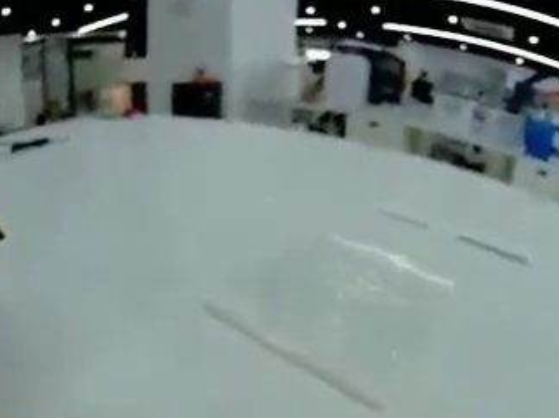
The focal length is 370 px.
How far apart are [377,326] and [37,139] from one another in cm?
117.5

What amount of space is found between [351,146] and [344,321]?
2.805 ft

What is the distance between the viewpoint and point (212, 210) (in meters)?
0.510

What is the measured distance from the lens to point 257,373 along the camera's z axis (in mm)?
237

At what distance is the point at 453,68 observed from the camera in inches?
182.58

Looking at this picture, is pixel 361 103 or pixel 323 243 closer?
pixel 323 243

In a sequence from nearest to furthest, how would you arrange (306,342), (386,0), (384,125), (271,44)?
(306,342) → (384,125) → (271,44) → (386,0)

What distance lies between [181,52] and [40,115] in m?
3.052

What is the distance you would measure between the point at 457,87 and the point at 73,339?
559.9 centimetres

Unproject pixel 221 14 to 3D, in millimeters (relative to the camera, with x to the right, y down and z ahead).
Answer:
(-360, -1365, 2277)

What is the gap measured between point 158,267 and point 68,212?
22.2 centimetres

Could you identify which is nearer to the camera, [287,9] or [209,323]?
[209,323]

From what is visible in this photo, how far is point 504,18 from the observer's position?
395.6 centimetres

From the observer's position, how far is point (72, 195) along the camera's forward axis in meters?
0.541

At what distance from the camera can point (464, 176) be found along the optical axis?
0.946 metres

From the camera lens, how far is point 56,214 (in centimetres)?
46.4

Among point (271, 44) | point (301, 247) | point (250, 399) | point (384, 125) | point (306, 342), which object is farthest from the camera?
point (271, 44)

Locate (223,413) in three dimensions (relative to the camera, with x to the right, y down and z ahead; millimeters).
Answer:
(-33, 126, 200)

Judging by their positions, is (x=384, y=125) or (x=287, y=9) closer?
(x=384, y=125)

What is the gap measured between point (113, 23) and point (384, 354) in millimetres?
5397

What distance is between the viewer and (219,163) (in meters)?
0.754

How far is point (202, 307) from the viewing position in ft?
0.992

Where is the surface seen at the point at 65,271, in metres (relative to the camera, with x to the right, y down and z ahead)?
(-0.219, 0.060, 0.327)
